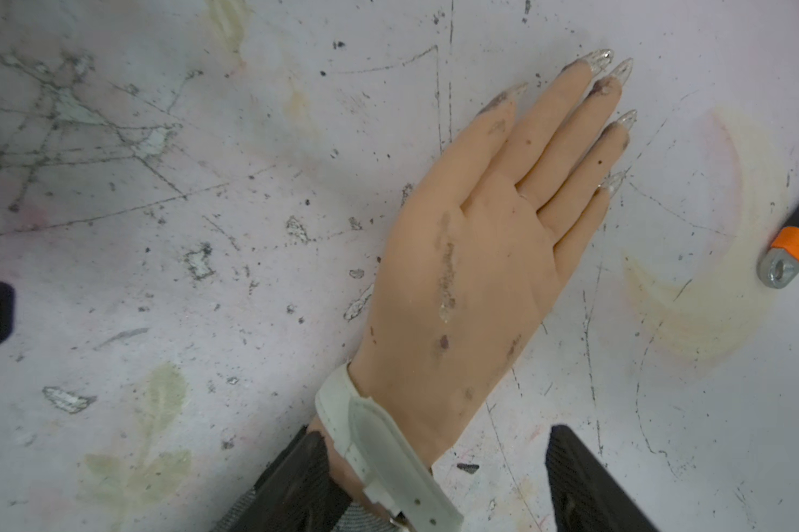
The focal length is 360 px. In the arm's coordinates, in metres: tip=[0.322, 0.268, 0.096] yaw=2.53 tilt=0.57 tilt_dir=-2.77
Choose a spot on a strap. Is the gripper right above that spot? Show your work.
Strap: pixel (371, 444)
Going straight down, the gripper lands at: (399, 393)
Gap right in the image ≈ -0.012 m
Gap up in the image ≈ -0.009 m
Image right, in the arm's axes = (cos(yaw), sin(yaw)) = (cos(2.53), sin(2.53)) = (-0.819, 0.574)
Image up, in the arm's axes = (-sin(yaw), cos(yaw)) = (-0.574, -0.819)
Move = gap right × image right + gap up × image up = -0.012 × (-0.819, 0.574) + (-0.009) × (-0.574, -0.819) = (0.015, 0.000) m
Goal = tip + move = (0.322, 0.268) + (0.015, 0.000) = (0.337, 0.268) m
Distance to move = √(0.015² + 0.000²) = 0.015 m
Lined up (within 0.02 m)? 0.015 < 0.02, so yes
